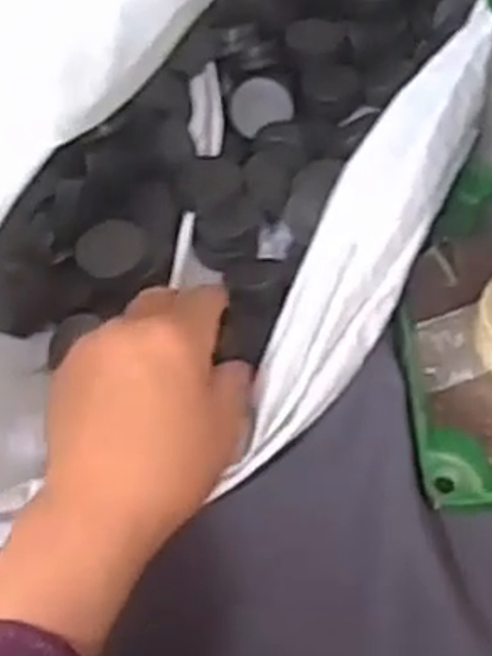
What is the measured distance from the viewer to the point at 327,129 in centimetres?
56.2

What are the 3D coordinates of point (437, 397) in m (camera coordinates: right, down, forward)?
(0.083, 0.030, 0.451)

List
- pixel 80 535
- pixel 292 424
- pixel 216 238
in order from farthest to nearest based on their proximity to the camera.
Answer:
pixel 216 238, pixel 292 424, pixel 80 535

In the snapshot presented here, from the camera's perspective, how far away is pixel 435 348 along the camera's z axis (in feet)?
1.497

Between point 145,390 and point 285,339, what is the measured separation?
82 mm

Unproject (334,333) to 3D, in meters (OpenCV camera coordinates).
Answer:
(0.039, 0.002, 0.458)

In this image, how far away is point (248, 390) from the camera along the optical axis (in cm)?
45.5

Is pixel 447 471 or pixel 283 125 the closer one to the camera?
pixel 447 471

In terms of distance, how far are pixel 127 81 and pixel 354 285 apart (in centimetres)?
13.1

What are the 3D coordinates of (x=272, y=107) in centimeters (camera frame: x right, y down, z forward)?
(1.4, -11.8, 55.7)

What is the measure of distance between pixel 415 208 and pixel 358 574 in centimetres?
16.3

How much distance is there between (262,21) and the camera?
57.6 cm

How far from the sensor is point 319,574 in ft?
1.377

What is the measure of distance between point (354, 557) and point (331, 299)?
0.111m

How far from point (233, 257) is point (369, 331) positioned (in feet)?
0.302

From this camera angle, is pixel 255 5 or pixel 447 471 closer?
pixel 447 471

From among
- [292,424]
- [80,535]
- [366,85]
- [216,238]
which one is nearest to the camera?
[80,535]

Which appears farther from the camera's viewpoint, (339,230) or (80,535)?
(339,230)

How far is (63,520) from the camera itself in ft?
1.233

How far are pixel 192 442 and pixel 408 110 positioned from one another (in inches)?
7.43

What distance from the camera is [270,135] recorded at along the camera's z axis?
55.2 cm

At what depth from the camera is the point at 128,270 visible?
501 mm

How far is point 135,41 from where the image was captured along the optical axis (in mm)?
408
